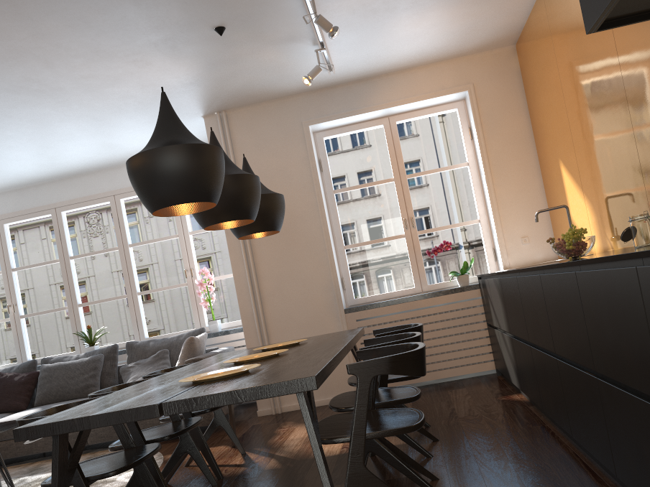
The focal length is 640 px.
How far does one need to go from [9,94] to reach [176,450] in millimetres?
2861

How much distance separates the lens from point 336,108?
18.9 ft

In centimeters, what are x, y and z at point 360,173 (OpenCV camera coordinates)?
(320, -627, 5757)

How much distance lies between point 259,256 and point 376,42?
209 centimetres

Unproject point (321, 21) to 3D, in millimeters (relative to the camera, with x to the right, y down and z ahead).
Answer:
(-24, -1350, 3967)

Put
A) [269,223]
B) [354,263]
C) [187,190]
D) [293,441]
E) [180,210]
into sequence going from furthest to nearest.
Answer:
[354,263]
[293,441]
[269,223]
[180,210]
[187,190]

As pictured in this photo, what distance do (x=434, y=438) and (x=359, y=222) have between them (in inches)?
2117

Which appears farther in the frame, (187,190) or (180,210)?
(180,210)

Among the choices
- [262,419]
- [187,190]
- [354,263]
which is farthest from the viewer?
[354,263]

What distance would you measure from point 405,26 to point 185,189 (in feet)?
9.30

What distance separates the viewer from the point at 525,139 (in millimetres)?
5548

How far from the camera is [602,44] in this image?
11.9 feet

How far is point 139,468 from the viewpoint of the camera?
9.71ft

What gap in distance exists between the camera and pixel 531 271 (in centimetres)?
328

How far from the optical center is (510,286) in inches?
152

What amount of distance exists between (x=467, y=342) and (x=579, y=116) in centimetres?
217

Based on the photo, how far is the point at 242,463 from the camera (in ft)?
13.0

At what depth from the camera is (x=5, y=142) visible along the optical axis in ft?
18.4

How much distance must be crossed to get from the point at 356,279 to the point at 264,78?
170 ft

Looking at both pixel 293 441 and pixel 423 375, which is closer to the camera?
pixel 423 375

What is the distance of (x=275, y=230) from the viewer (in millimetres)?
4046

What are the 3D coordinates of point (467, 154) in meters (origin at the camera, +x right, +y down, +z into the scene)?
(1.30, -0.81, 5.83)

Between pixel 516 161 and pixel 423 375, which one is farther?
pixel 516 161
